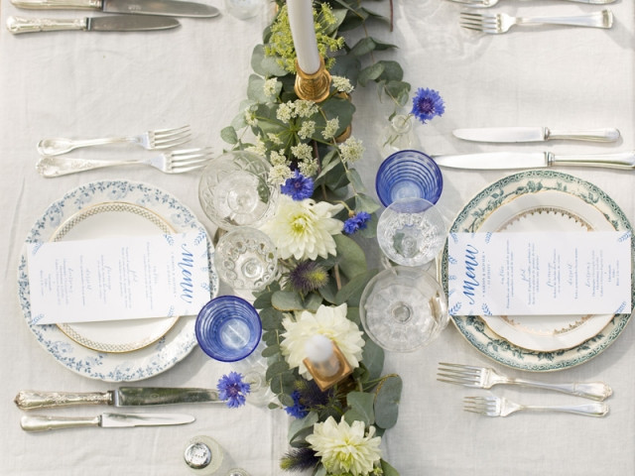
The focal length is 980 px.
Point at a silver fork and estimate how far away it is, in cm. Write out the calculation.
Position in the image: (155, 161)
Edges: (36, 167), (210, 159)
Size in pixels = sqrt((210 - 36)**2 + (167 - 159)**2) = 174 px
Actual size ~ 21.1 cm
Distance from the camera = focal length * actual size / size in pixels = 980 * 21.1 / 174 = 118.8 cm
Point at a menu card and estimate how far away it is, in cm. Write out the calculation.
Position in the image: (118, 278)
Edges: (29, 284), (207, 272)
Size in pixels = sqrt((207 - 29)**2 + (284 - 272)**2) = 178 px
Actual size ~ 21.3 cm
Distance from the camera = focal length * actual size / size in pixels = 980 * 21.3 / 178 = 117.3 cm
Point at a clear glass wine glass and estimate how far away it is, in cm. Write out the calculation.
Position in the image: (403, 308)
Edges: (359, 313), (446, 304)
Size in pixels = sqrt((446 - 359)**2 + (313 - 304)**2) = 87 px
Actual size ~ 9.9 cm
Distance from the camera = focal length * actual size / size in pixels = 980 * 9.9 / 87 = 111.5 cm
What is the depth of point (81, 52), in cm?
119.6
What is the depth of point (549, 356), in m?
1.137
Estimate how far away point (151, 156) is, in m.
1.185
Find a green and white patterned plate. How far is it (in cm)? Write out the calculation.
Position in the image: (535, 217)
Edges: (539, 170), (541, 370)
Size in pixels = sqrt((541 - 539)**2 + (370 - 170)**2) = 200 px
Actual size ~ 23.4 cm
Distance from the camera = focal length * actual size / size in pixels = 980 * 23.4 / 200 = 114.7 cm
